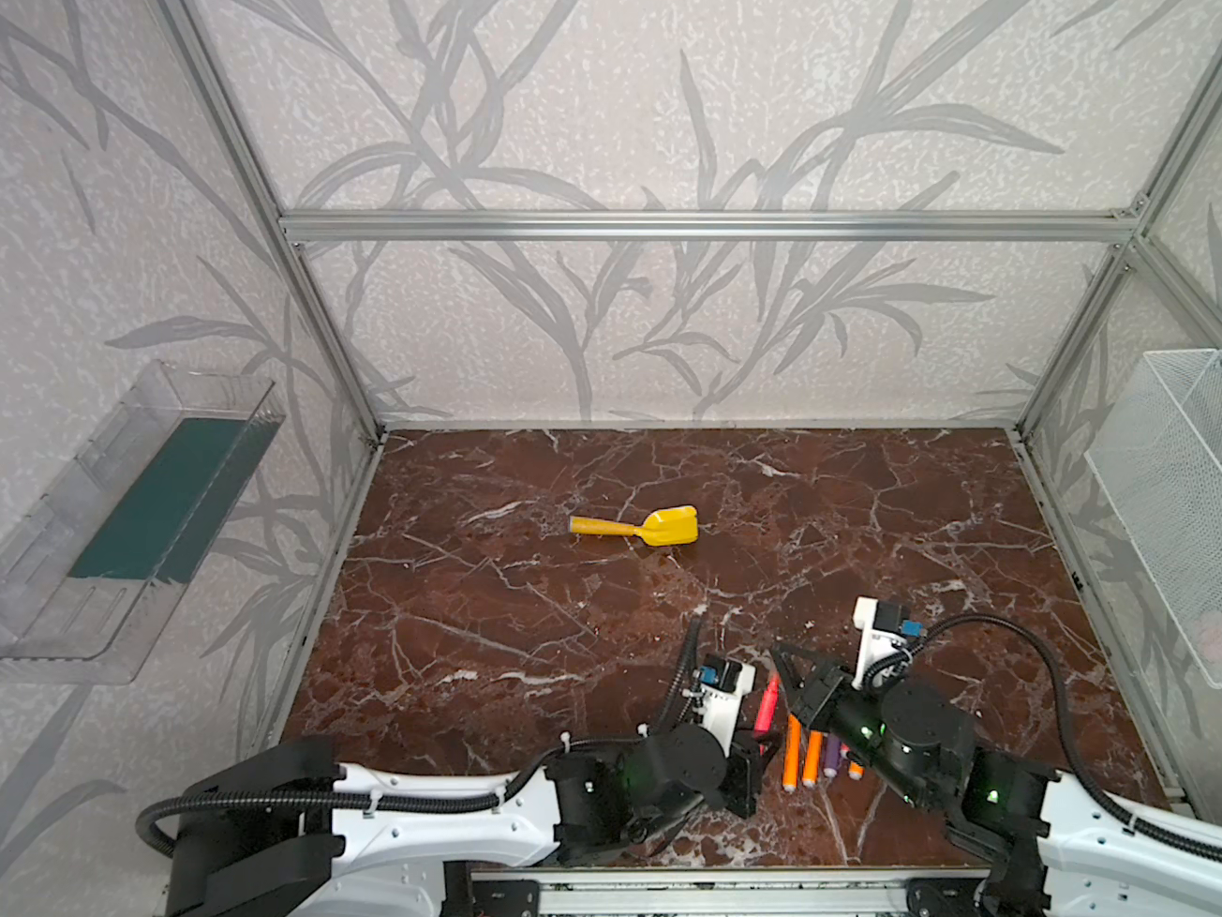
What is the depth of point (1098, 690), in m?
0.931
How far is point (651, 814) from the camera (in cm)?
58.4
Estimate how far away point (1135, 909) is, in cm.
57.8
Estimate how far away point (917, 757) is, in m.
0.563
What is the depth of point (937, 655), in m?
0.962
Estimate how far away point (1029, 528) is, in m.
1.096
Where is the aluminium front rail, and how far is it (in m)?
(959, 916), 0.742 m
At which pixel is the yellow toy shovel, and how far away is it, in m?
(670, 525), 1.099 m
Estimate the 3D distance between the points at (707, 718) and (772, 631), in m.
0.337
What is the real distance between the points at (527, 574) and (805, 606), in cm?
41.8
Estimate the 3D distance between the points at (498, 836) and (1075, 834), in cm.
44.2
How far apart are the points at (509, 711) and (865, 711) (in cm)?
48.1
